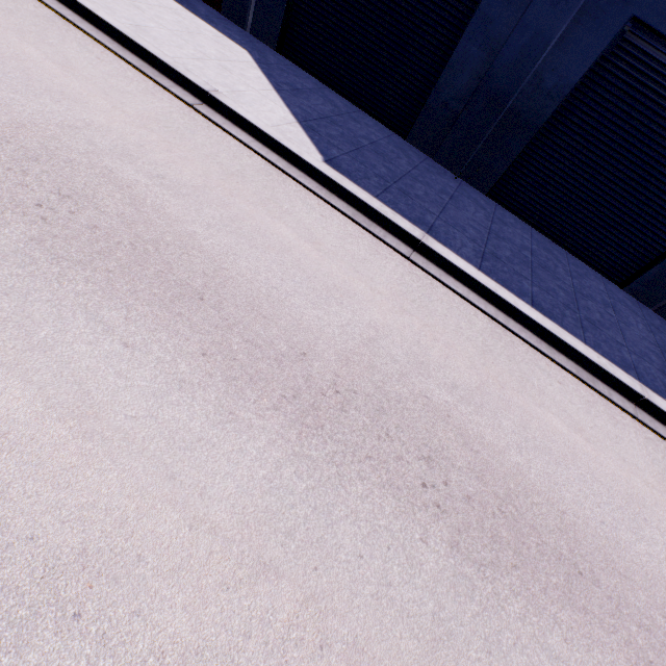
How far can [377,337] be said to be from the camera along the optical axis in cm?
449

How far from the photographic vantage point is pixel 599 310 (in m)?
8.00

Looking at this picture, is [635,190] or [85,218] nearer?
[85,218]

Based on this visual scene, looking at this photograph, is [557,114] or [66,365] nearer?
[66,365]

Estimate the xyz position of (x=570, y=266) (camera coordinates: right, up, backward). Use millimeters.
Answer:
(6572, 1826, -9203)

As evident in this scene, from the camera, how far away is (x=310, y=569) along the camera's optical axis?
2539 mm

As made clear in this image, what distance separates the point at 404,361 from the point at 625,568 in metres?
3.40

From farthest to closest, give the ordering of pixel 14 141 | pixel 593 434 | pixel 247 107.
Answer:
1. pixel 247 107
2. pixel 593 434
3. pixel 14 141

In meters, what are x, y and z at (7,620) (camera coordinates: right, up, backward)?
(-1.77, -1.57, -1.82)

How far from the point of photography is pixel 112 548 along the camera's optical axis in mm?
2160

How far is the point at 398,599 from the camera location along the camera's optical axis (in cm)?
266

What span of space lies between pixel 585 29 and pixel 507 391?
346 inches

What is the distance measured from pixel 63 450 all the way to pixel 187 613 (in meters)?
1.40

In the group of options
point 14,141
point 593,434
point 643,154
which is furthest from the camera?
point 643,154

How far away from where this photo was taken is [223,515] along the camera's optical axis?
2521 mm

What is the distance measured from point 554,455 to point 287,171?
6289 millimetres

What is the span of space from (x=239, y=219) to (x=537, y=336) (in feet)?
18.6

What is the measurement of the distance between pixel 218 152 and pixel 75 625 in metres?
6.16

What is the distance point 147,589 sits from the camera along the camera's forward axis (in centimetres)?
211

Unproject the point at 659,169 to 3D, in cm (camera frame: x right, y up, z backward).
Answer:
(838, 421, -855)

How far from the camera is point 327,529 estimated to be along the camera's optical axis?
2764mm

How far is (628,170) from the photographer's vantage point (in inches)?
347

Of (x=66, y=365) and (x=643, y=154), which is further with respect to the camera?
(x=643, y=154)
